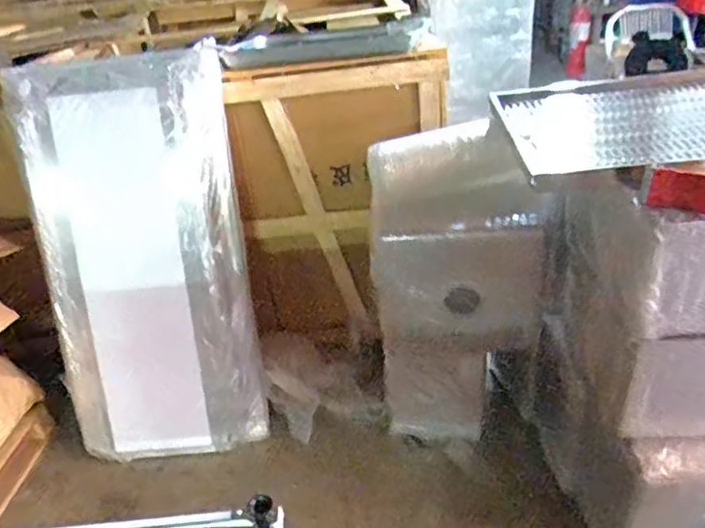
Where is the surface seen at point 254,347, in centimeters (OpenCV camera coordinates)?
(-30.0, 25.7, 188.0)

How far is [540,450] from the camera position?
1.653 meters

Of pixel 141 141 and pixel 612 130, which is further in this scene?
pixel 141 141

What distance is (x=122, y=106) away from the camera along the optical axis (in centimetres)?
168.3

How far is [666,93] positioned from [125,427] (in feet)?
5.691

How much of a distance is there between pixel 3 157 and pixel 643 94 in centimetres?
191.3

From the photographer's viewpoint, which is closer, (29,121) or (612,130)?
(612,130)

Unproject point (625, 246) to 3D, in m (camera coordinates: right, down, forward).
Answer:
(0.535, -0.034, 1.215)

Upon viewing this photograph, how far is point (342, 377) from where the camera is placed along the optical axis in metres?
2.059

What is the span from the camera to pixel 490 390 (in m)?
1.693

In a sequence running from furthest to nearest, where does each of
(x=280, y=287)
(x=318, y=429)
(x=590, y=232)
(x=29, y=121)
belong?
(x=280, y=287) > (x=318, y=429) > (x=29, y=121) > (x=590, y=232)

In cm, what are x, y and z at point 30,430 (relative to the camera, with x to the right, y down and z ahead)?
(-101.8, 52.8, 191.8)

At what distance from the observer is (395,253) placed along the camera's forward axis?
1487mm

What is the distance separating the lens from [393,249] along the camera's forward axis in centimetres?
148.6

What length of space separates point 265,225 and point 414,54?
704mm

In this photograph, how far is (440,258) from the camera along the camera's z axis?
1.461 meters

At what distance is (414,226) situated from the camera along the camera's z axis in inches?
57.13

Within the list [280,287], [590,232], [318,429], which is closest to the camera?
[590,232]

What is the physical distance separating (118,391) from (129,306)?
27.6cm

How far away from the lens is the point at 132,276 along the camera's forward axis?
1754 mm

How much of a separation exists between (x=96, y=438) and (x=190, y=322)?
0.486 m

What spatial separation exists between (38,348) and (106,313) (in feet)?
1.145
